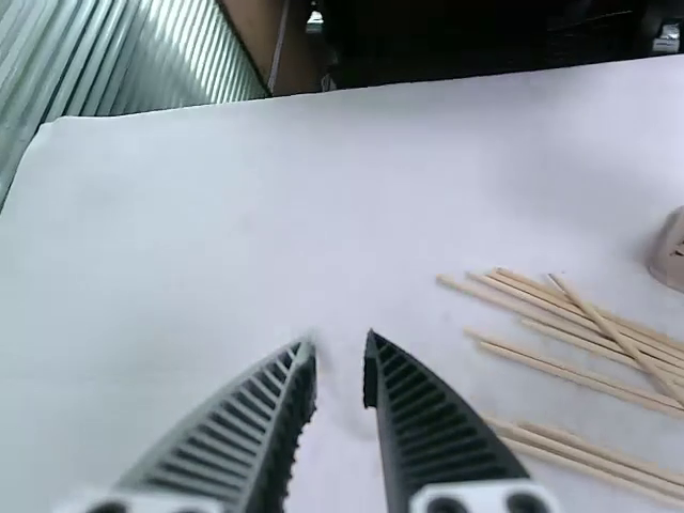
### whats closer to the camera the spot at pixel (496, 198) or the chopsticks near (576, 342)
The chopsticks near (576, 342)

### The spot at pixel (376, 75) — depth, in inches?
Roughly 26.8 in

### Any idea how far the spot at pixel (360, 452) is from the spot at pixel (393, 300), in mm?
Roughly 119 mm

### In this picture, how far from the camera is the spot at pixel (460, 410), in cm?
Roughly 10.1 cm

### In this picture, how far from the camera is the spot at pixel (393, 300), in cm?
Roughly 39.5 cm

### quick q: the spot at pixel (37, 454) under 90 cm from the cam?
Yes

